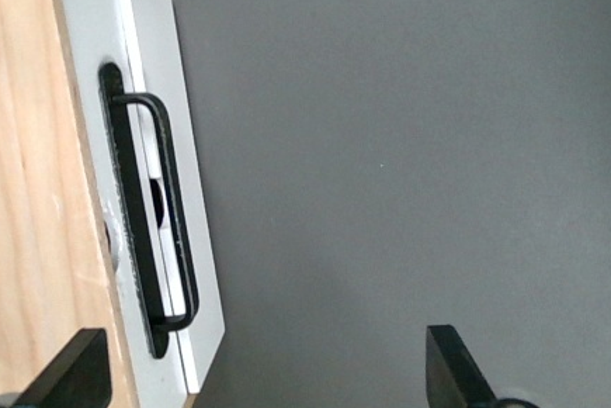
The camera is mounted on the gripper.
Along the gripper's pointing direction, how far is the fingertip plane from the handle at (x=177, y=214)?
Around 20.4 cm

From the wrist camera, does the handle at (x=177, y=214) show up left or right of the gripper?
Left

